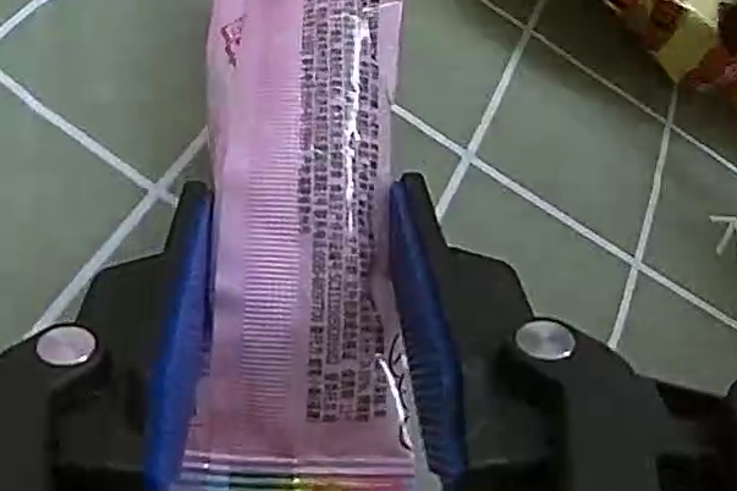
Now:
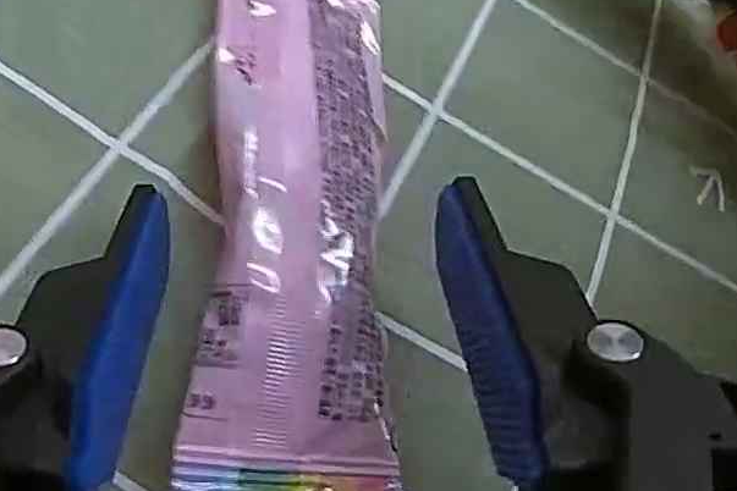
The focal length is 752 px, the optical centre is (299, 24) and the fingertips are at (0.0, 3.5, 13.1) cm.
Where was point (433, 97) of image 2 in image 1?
[466, 143]
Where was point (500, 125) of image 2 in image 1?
[530, 174]
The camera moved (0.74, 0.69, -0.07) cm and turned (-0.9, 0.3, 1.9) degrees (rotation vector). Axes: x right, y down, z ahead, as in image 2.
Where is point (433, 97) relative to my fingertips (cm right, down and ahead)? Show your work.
In image 1: (466, 143)
Lens distortion: too large to triangulate
Depth ≈ 16.7 cm
Right of the camera = (x - centre x) × depth / focal length = (433 - 299) × 16.7 / 752 = 3.0 cm
Down from the camera = (y - centre y) × depth / focal length = (97 - 24) × 16.7 / 752 = 1.6 cm
From the fingertips = (right, down, depth) - fingertips = (3.0, 1.6, 16.7) - (0.0, 3.5, 13.1) = (3.0, -1.9, 3.6) cm
Is that point where the fingertips would close? no
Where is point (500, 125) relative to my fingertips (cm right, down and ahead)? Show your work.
In image 1: (530, 174)
Lens distortion: too large to triangulate
Depth ≈ 16.6 cm
Right of the camera ≈ 4.6 cm
Down from the camera ≈ 2.3 cm
From the fingertips = (right, down, depth) - fingertips = (4.6, 2.3, 16.6) - (0.0, 3.5, 13.1) = (4.6, -1.2, 3.5) cm
Is that point where the fingertips would close? no
